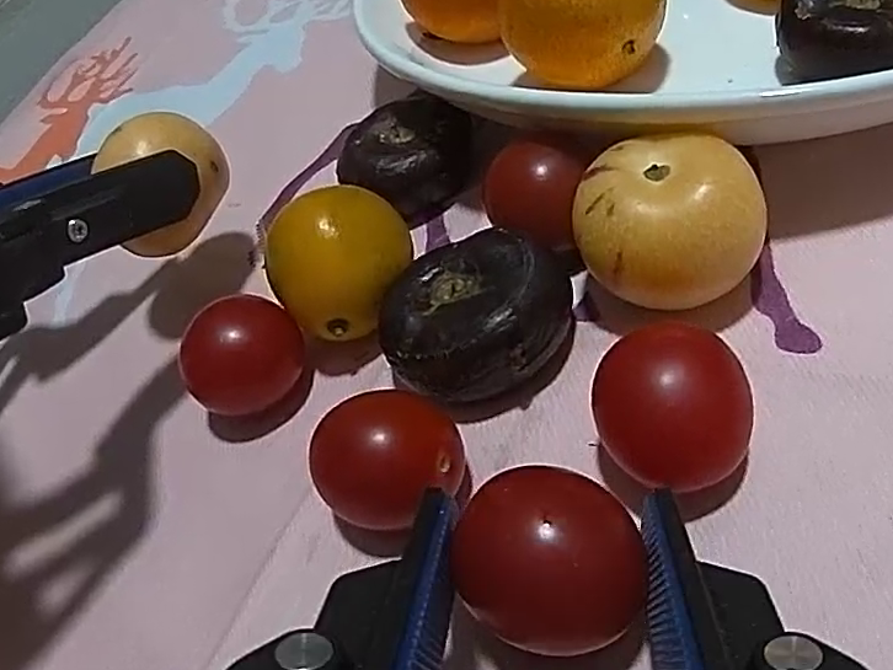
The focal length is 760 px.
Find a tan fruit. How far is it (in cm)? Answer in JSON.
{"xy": [670, 218], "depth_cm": 14.7}
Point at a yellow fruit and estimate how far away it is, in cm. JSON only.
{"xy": [338, 258], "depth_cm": 16.8}
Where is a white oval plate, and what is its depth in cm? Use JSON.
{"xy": [793, 117], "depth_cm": 15.2}
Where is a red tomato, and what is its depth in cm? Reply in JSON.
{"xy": [547, 559], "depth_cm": 10.5}
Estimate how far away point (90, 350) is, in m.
0.218
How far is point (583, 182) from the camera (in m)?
0.159
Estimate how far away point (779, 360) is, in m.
0.153
